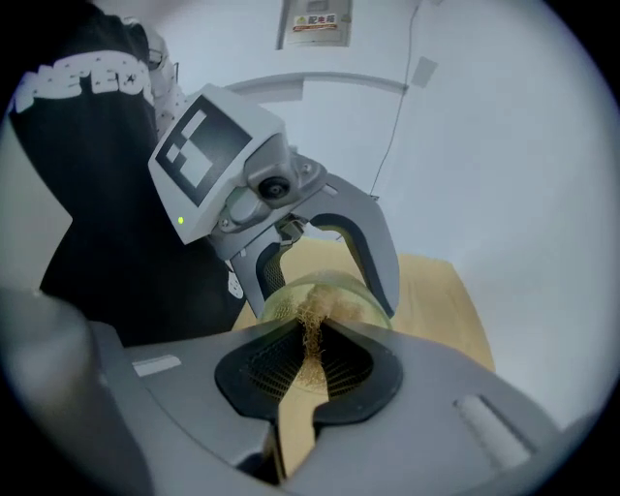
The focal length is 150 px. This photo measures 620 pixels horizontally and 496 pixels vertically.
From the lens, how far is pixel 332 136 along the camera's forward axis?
801 millimetres

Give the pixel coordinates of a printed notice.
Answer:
(318, 21)

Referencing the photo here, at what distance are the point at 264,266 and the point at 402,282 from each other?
34.8cm

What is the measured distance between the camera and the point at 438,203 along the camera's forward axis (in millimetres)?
502

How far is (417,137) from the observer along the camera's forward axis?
587 millimetres

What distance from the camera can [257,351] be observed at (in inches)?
1.78

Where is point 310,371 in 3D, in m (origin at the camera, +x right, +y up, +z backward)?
(-0.002, -0.083, -0.078)

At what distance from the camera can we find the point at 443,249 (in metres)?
0.479

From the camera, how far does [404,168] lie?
0.726 metres

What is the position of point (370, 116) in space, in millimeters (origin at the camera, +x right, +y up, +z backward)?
(339, 751, -668)

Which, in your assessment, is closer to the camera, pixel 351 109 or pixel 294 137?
pixel 351 109

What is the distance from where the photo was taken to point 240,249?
0.395ft

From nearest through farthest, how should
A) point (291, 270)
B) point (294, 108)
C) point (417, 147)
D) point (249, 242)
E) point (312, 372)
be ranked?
point (312, 372)
point (249, 242)
point (291, 270)
point (417, 147)
point (294, 108)

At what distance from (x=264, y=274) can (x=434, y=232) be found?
2.324ft

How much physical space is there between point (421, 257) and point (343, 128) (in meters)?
0.848

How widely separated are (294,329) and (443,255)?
671mm

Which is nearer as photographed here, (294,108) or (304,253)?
(304,253)

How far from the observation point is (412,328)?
243 mm
